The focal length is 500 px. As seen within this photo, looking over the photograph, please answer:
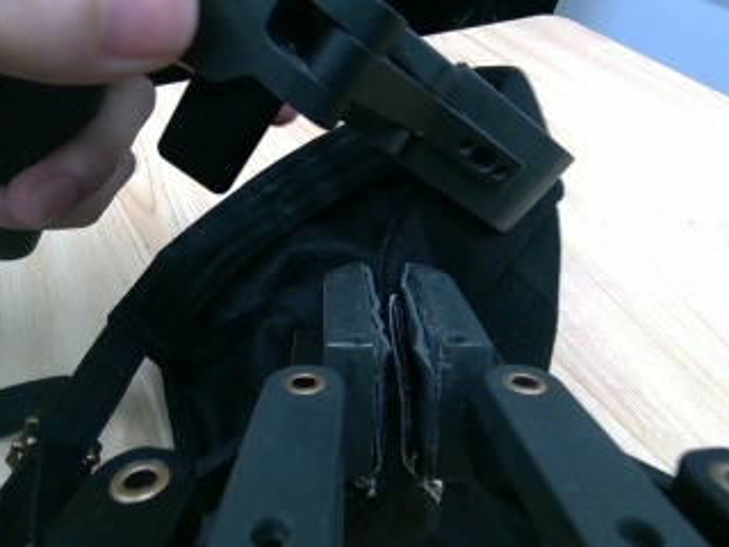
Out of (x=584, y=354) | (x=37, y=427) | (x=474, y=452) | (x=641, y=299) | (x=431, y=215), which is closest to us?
(x=474, y=452)

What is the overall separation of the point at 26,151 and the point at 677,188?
36.4 cm

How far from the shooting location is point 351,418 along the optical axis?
3.03 inches

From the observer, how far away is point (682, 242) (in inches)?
11.69

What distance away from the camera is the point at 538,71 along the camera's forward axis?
43.9cm

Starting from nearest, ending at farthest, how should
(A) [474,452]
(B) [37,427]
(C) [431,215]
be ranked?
(A) [474,452] < (C) [431,215] < (B) [37,427]

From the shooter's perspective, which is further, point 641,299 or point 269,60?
point 641,299

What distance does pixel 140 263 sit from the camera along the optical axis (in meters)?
0.24

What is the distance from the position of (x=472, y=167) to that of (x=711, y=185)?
0.33 m

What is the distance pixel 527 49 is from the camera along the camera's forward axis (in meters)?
0.47

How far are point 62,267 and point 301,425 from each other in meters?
0.23

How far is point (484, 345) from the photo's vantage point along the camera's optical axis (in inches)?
3.05

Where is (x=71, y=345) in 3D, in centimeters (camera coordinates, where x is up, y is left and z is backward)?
(-3.1, 12.7, -20.8)

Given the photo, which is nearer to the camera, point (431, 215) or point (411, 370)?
point (411, 370)

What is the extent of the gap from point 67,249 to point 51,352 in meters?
0.06

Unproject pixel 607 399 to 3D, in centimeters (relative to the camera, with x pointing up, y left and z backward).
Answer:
(-5.5, -10.5, -21.9)

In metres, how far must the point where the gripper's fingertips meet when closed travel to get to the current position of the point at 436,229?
0.03

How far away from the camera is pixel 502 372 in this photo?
7.3 cm

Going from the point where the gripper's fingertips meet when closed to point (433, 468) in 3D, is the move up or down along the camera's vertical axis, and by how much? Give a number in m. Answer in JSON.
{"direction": "down", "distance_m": 0.025}

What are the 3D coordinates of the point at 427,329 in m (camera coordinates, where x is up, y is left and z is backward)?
(-0.010, -0.011, -0.086)

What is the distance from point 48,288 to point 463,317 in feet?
0.72

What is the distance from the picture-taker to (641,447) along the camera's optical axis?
0.20 metres

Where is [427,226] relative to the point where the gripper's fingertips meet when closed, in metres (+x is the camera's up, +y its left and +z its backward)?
(0.018, -0.013, -0.016)

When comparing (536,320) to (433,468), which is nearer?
(433,468)

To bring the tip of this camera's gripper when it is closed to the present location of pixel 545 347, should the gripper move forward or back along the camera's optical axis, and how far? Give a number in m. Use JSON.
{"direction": "forward", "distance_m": 0.034}

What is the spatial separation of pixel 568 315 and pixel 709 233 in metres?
0.13

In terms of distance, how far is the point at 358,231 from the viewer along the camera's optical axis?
13.4 cm
